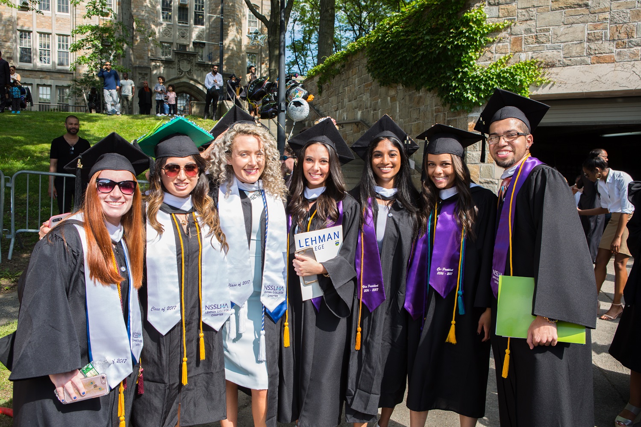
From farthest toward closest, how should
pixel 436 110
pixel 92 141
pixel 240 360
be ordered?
pixel 92 141, pixel 436 110, pixel 240 360

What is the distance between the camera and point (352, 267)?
115 inches

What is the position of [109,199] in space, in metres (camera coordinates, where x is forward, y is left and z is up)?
(2.19, 1.05, 0.07)

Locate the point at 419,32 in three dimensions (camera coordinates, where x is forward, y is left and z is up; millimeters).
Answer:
(9125, -2047, 3761)

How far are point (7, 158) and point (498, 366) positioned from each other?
11572 mm

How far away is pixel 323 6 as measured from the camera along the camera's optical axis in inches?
644

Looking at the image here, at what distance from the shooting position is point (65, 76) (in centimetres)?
3225

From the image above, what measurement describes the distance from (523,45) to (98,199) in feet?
25.3

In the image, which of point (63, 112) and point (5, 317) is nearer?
point (5, 317)

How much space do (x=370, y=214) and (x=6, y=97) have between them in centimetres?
1857

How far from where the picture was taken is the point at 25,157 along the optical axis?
10477mm

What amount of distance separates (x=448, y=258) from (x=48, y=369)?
228 cm

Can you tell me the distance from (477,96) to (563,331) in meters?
6.42

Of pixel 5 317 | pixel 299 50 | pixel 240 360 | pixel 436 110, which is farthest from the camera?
pixel 299 50

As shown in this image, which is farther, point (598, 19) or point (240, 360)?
point (598, 19)

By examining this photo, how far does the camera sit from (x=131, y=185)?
2264 mm

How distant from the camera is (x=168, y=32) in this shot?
105 feet

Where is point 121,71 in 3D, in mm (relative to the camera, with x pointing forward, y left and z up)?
(21391, 9712, 6923)

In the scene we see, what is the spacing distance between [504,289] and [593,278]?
18.3 inches

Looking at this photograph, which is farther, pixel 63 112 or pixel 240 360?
pixel 63 112

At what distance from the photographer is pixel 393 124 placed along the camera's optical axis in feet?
10.6

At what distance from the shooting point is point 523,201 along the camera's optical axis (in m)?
2.59

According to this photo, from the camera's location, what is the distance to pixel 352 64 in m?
13.2
